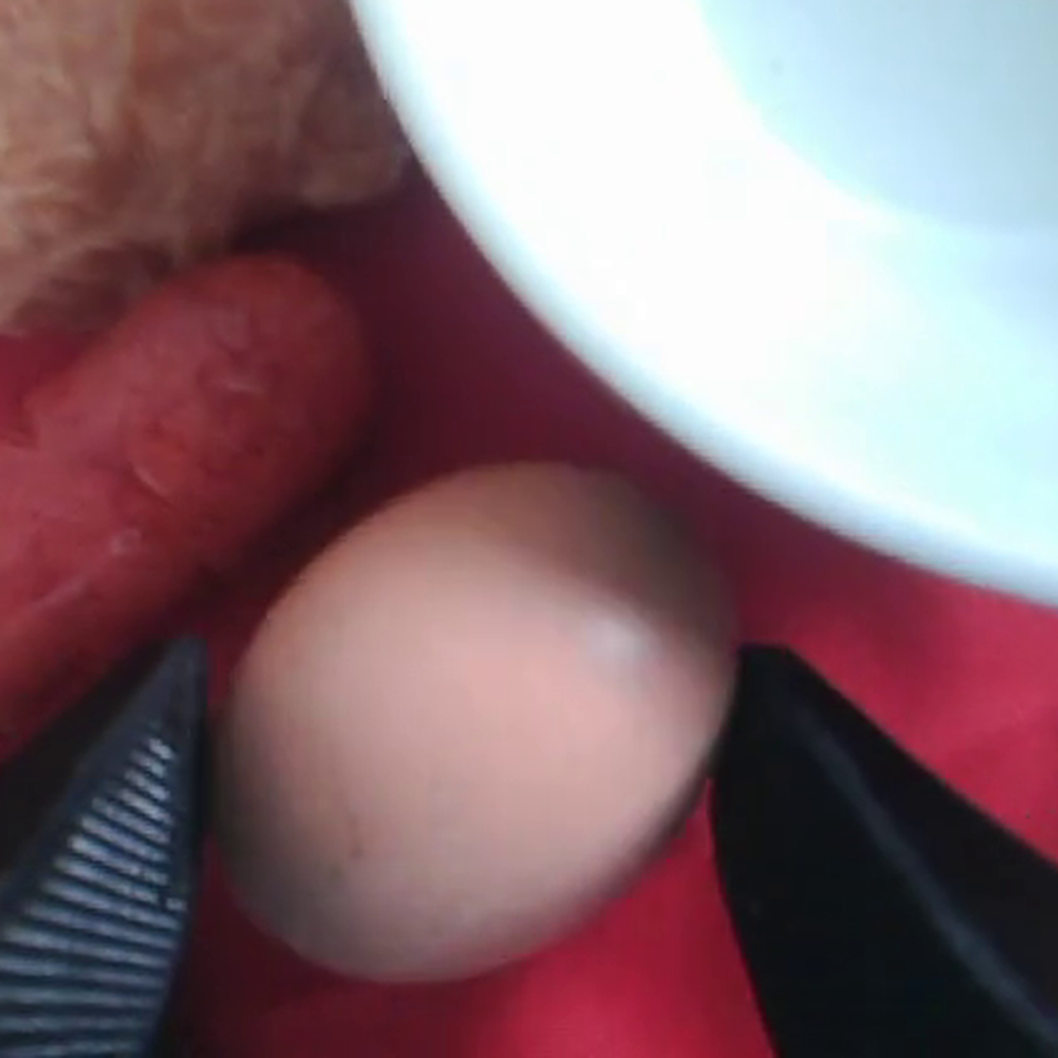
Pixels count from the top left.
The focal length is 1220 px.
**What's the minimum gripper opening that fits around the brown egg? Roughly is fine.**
roughly 5 cm

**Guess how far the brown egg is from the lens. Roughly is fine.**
roughly 10 cm

